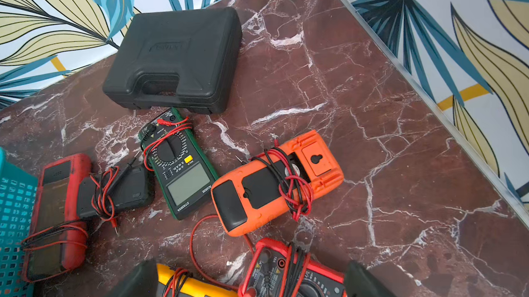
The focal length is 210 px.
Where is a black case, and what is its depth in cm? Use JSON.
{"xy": [178, 49], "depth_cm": 37.3}
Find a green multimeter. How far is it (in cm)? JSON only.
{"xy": [178, 161], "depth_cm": 33.6}
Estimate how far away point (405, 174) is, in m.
0.289
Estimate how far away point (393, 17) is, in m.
0.376
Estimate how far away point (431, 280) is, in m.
0.246
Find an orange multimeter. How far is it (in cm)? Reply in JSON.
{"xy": [249, 201], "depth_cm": 26.7}
